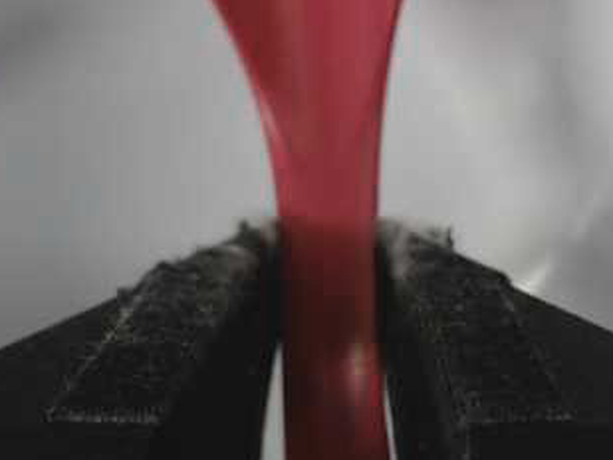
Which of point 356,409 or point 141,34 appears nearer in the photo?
point 356,409

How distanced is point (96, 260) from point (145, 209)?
0.01 metres

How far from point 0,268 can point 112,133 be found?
3.0 centimetres

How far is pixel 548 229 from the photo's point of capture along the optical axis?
206 millimetres

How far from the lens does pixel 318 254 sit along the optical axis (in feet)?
0.54

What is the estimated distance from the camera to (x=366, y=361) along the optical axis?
16.0 cm

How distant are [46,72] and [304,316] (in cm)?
7.5

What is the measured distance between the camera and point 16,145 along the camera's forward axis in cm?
21.1

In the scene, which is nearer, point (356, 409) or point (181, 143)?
point (356, 409)

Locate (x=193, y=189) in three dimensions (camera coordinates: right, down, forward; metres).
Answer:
(-0.019, -0.007, 0.219)

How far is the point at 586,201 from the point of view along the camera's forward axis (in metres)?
0.20

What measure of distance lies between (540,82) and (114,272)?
0.253 ft

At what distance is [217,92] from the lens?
21.7 centimetres

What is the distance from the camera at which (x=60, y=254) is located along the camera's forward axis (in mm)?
214

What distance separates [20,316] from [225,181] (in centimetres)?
4.0

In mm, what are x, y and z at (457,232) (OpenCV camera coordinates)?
(25, 0, 211)

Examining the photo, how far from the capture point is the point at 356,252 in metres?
0.16

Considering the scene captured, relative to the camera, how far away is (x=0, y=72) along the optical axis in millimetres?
207

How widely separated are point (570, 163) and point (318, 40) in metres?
0.06

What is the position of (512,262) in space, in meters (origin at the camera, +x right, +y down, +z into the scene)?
(0.033, 0.005, 0.208)
